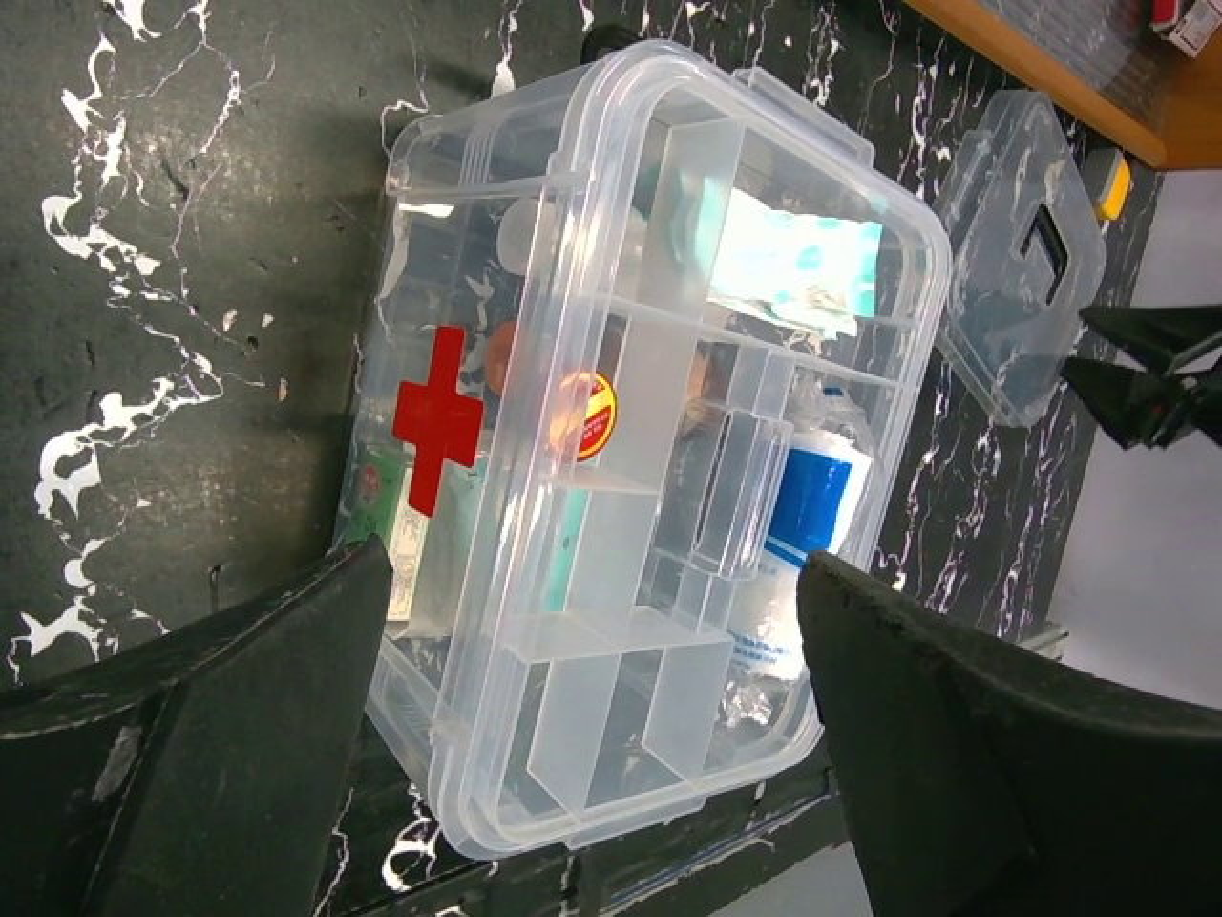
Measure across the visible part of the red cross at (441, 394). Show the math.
True span ≈ 5.7 cm
Endpoints: (422, 513), (452, 326)
Apparent span = sqrt((452 - 422)^2 + (513 - 326)^2) = 189 px
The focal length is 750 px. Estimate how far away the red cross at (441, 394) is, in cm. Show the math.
Depth = focal length * true span / apparent span = 750 * 5.7 / 189 = 22.6 cm
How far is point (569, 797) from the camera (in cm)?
21.0
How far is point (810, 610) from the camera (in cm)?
13.7
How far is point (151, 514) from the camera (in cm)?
24.1
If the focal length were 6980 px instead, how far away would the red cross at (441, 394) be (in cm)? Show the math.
Depth = focal length * true span / apparent span = 6980 * 5.7 / 189 = 210.5 cm
